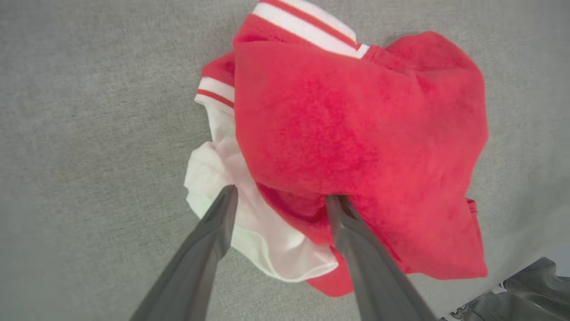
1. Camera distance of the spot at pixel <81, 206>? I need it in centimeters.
15.1 cm
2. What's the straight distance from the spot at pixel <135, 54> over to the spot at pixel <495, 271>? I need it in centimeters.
46.6 cm
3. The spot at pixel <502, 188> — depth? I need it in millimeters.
253 mm
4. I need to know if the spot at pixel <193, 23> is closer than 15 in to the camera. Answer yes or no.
Yes
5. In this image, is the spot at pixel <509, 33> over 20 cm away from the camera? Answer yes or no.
Yes
